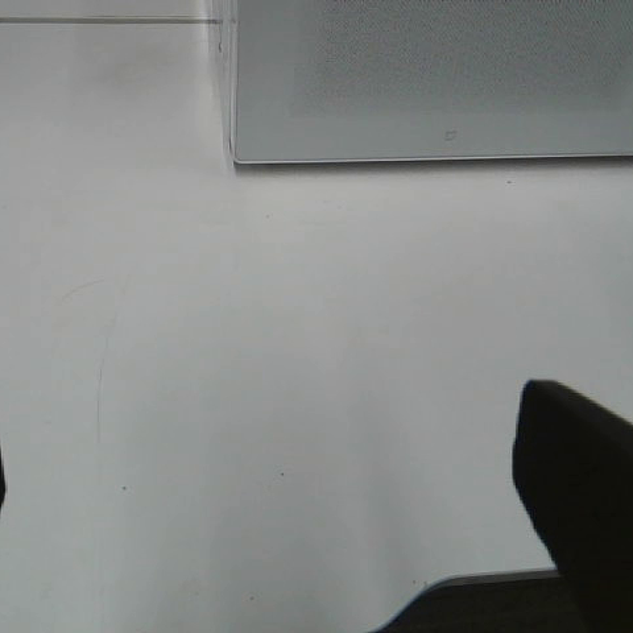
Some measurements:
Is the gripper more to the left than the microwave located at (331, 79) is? Yes
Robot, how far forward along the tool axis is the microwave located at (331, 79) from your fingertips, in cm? The microwave located at (331, 79): 41 cm.
